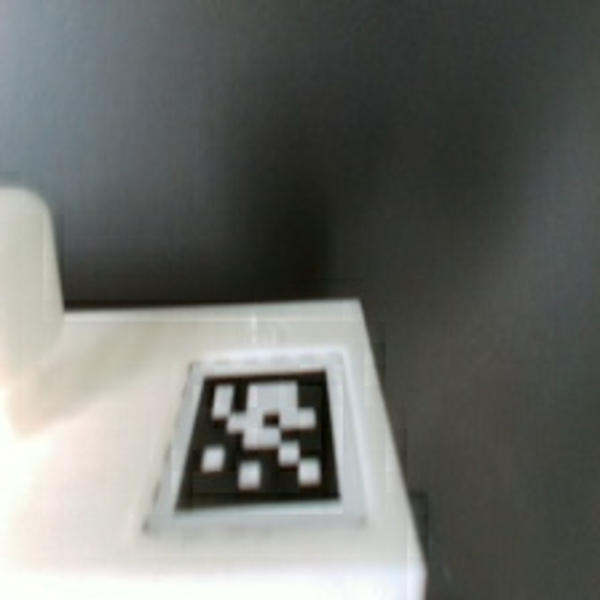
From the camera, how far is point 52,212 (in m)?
0.103

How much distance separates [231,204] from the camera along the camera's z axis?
0.103 m

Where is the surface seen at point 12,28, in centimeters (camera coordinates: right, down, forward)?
(-6.5, -3.4, 9.4)

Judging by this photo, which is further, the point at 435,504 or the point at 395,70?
the point at 435,504

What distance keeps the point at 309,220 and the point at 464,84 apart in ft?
0.132

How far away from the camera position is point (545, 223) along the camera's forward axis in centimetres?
10.5

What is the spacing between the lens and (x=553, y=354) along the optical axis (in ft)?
0.367

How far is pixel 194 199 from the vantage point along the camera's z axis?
0.338 feet

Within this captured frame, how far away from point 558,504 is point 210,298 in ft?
0.338

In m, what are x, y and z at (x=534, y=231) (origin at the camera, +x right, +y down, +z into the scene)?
(0.057, -0.009, 0.105)

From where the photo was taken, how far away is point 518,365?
4.43 inches

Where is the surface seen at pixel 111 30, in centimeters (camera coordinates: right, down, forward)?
(-4.3, -3.3, 9.5)

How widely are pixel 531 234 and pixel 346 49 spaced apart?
0.053 metres

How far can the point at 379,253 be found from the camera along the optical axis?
106 millimetres

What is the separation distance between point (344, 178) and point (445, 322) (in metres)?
0.035

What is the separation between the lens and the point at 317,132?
0.328 feet

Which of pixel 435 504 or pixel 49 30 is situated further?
pixel 435 504

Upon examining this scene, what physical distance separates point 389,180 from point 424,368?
31 millimetres

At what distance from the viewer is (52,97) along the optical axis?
3.84 inches

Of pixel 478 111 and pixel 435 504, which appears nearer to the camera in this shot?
pixel 478 111

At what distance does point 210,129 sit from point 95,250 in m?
0.034
